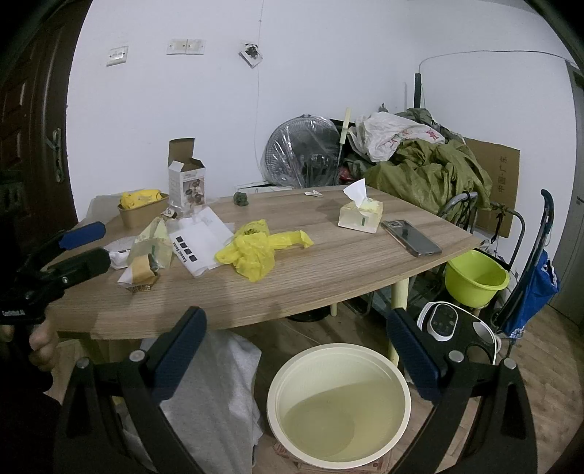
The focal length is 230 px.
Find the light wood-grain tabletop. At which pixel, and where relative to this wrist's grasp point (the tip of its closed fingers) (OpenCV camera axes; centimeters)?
(329, 270), offset (5.4, 0.8, 23.7)

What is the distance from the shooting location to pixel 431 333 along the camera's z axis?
2.113ft

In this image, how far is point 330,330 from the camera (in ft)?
3.737

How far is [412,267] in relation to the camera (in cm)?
36.8

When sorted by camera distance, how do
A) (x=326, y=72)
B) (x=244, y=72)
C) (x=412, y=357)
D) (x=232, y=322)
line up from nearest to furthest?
(x=412, y=357)
(x=232, y=322)
(x=244, y=72)
(x=326, y=72)

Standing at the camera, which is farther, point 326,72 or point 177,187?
point 326,72

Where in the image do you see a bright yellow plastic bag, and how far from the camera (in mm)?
(261, 252), 344 mm

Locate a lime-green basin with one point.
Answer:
[476, 279]

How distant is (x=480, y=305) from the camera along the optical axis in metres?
0.798

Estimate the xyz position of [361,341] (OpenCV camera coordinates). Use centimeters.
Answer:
(34.2, 51.5, 105.6)

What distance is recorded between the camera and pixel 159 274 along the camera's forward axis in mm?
339

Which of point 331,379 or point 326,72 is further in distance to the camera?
point 326,72

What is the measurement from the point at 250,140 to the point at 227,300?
883 millimetres

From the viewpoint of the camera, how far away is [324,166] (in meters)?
0.938

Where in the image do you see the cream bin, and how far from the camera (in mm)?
(339, 401), 382 mm

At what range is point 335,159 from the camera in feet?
3.313

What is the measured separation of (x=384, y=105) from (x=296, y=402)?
179.1cm

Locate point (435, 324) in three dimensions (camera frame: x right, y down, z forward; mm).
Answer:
(521, 301, 674)

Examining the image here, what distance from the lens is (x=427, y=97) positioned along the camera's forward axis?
1.508 m

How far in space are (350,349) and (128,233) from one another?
0.601 meters

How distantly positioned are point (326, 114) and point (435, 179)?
2.417 ft
